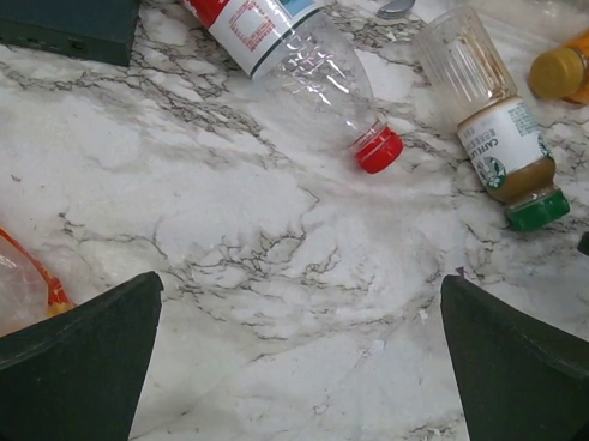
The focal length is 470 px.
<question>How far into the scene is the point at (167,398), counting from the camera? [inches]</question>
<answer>10.6 in</answer>
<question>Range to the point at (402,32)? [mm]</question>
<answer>383 mm</answer>
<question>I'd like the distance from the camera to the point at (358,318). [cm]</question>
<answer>30.9 cm</answer>
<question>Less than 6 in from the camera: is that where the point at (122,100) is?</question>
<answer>no</answer>
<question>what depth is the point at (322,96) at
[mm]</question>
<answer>315 mm</answer>
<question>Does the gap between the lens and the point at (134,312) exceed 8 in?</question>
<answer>no</answer>
